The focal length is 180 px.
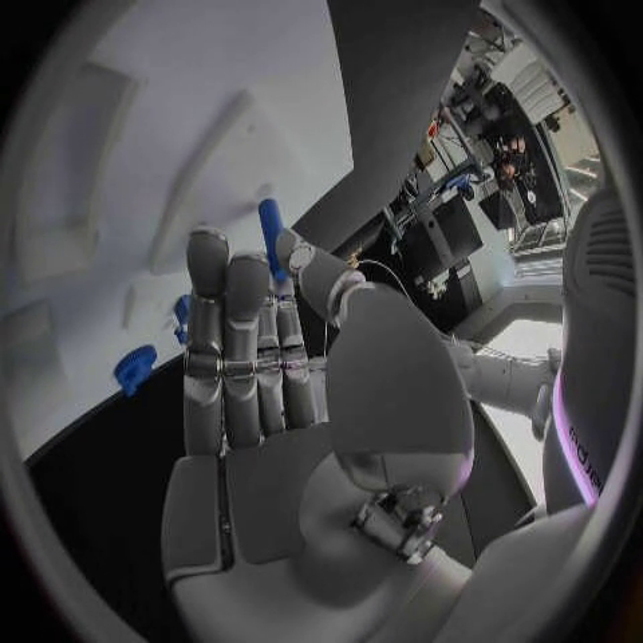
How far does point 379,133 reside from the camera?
15.5 centimetres

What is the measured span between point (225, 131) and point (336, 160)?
125 millimetres

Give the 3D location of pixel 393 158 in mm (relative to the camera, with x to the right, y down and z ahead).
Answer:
(122, -211, 233)

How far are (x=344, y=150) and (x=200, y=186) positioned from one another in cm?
13.7

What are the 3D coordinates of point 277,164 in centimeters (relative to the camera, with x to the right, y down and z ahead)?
(-2.9, -9.2, 11.1)

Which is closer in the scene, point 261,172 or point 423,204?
point 261,172

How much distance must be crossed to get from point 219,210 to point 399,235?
3.614 ft

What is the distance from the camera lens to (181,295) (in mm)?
150

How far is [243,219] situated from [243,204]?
0.016 meters

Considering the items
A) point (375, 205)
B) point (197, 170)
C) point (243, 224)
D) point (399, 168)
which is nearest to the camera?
point (197, 170)

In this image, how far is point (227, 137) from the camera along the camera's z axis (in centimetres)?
6.7

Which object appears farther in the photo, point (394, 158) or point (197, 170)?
point (394, 158)

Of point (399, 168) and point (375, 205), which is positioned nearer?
point (399, 168)

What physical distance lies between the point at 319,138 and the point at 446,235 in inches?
43.77

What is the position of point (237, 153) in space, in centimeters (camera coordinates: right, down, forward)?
(-4.6, -7.7, 8.0)

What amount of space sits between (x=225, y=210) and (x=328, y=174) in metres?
0.117

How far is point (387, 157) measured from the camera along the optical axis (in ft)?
0.725

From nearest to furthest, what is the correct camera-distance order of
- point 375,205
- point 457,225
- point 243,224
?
point 243,224
point 375,205
point 457,225

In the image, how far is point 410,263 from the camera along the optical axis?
111.5 centimetres

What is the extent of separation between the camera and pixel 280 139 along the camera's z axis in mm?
93

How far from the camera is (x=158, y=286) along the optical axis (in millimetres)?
114

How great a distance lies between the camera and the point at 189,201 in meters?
0.081

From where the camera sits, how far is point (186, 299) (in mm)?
152
